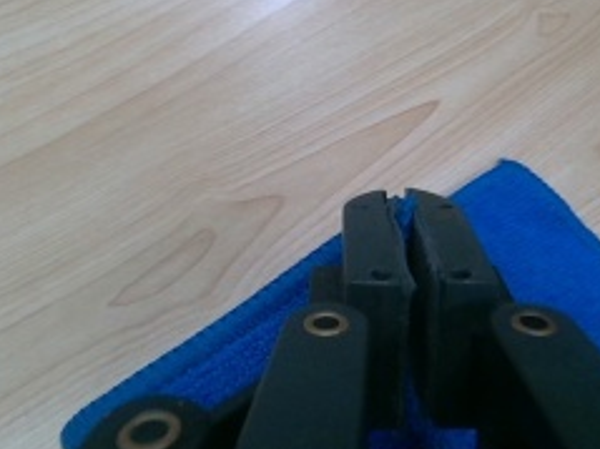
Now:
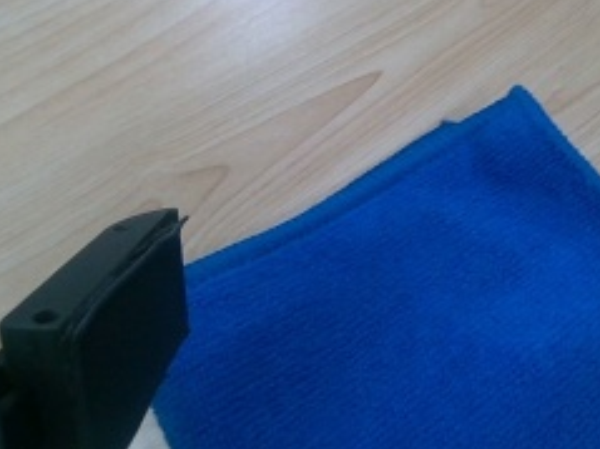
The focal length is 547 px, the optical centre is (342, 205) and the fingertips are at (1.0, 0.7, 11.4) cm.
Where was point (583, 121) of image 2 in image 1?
out of view
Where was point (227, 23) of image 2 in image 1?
[280, 43]
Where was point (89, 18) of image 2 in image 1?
[138, 32]
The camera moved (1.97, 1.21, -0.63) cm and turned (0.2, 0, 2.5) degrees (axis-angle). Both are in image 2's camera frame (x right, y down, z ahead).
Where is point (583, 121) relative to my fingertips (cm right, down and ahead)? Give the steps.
In image 1: out of view, so can't triangulate
Depth ≈ 21.0 cm
Right of the camera = (x - centre x) * depth / focal length = (583 - 342) * 21.0 / 547 = 9.3 cm
Down from the camera = (y - centre y) * depth / focal length = (121 - 205) * 21.0 / 547 = -3.2 cm
Offset = (right, down, depth) - fingertips = (9.3, -3.2, 21.0) - (1.0, 0.7, 11.4) = (8.3, -3.9, 9.6) cm
Is that point where the fingertips would close? no
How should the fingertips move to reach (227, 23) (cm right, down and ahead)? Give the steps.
In image 1: (280, 43)
Lens distortion: small
Corrected for the turn = (280, 43) rotated by (-0.2, 0, -2.5) degrees = (273, 48)
Disparity in x = 273 - 227 = 46 px
Pixels from centre = 273 - 342 = -69 px
Depth = (focal length * move right - pixels from centre * move ahead) / disparity = (547 * 1.97 - (-69) * (-0.63)) / 46 = (1077.59 - 43.47) / 46 = 1034.12 / 46 = 22.5 cm
Right of the camera = (x - centre x) * depth / focal length = (227 - 342) * 22.5 / 547 = -4.7 cm
Down from the camera = (y - centre y) * depth / focal length = (23 - 205) * 22.5 / 547 = -7.5 cm
Offset = (right, down, depth) - fingertips = (-4.7, -7.5, 22.5) - (1.0, 0.7, 11.4) = (-5.7, -8.2, 11.1) cm
Is that point where the fingertips would close? no
